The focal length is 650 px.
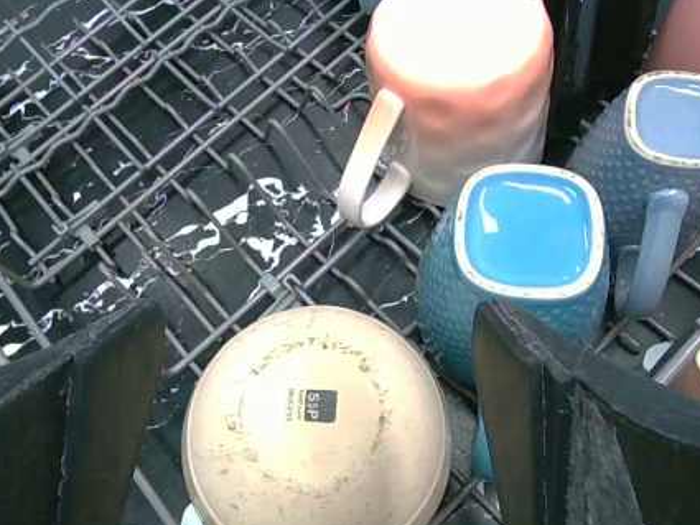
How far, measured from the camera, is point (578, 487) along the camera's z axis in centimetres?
8.9

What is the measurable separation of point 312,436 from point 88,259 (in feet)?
0.751

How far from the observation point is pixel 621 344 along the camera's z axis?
307mm

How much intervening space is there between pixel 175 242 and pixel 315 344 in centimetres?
17.8

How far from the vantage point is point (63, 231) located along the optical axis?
0.371 m

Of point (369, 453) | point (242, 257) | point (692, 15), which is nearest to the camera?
point (369, 453)

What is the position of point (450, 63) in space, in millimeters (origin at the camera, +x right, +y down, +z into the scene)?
(42, -83, 266)

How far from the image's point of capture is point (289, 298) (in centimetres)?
33.4

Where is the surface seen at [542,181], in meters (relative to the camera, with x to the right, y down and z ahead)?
(0.067, -0.028, 0.225)

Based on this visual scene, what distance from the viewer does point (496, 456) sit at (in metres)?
0.131

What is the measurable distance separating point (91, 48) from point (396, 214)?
26.2 centimetres

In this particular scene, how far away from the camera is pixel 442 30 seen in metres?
0.274

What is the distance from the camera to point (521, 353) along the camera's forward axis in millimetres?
112

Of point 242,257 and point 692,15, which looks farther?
point 242,257

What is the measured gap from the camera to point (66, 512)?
3.90 inches

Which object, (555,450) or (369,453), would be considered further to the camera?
(369,453)

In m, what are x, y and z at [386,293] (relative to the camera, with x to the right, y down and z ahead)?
(0.019, 0.016, 0.339)

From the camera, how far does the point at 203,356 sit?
34.2cm

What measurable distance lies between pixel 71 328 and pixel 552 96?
11.20 inches

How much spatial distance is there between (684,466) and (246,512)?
6.80 inches

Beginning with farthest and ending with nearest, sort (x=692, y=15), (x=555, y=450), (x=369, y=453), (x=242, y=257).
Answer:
(x=242, y=257) → (x=692, y=15) → (x=369, y=453) → (x=555, y=450)

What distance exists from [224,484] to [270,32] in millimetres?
313

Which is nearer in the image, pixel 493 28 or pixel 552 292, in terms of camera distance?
pixel 552 292
